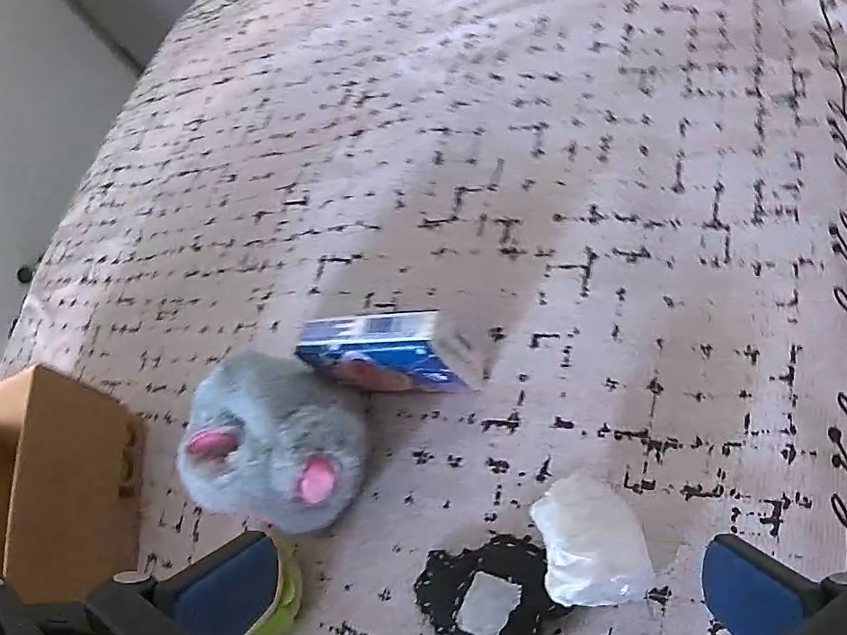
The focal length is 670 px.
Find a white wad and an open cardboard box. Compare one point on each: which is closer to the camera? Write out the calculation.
White wad: at (590, 538), depth ≈ 22.2 cm
Open cardboard box: at (47, 458), depth ≈ 31.5 cm
Comparison: 22.2 < 31.5
Answer: white wad
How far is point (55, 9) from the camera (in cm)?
126.0
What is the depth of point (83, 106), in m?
1.408
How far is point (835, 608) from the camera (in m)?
0.077
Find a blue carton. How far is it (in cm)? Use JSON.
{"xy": [393, 353], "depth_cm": 27.5}
